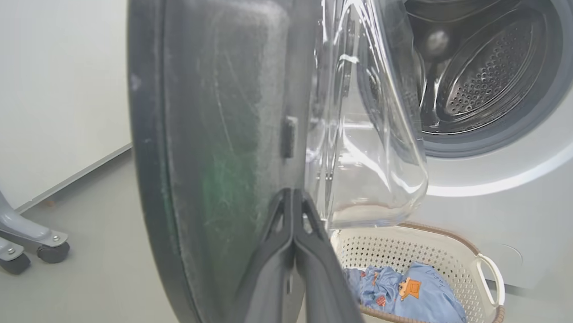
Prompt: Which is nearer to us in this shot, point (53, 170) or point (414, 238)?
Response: Point (414, 238) is closest.

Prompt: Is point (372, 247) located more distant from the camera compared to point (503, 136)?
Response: Yes

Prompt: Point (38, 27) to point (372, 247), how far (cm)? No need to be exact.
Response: roughly 101 cm

